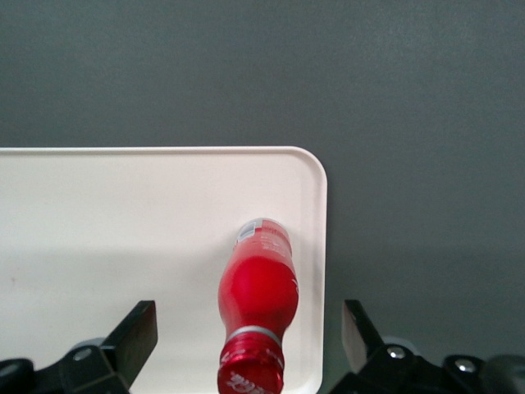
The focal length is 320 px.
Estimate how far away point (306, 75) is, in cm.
28.6
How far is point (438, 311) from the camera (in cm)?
32.2
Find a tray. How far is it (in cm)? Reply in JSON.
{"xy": [108, 229], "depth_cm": 30.7}
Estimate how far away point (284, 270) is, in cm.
19.0
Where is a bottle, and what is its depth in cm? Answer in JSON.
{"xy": [257, 287], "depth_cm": 17.7}
